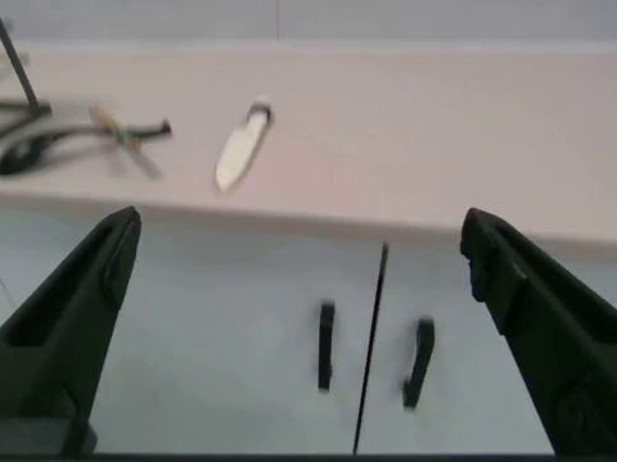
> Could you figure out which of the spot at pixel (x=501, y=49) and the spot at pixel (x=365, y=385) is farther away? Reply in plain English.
The spot at pixel (x=501, y=49) is the farther one.
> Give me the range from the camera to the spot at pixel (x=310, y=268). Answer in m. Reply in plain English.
About 0.355 m.
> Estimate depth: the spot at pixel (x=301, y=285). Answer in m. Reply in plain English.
Its depth is about 0.368 m.
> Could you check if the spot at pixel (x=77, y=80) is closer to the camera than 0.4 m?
No.
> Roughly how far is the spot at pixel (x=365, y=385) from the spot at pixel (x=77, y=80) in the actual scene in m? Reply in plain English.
I get 0.606 m.
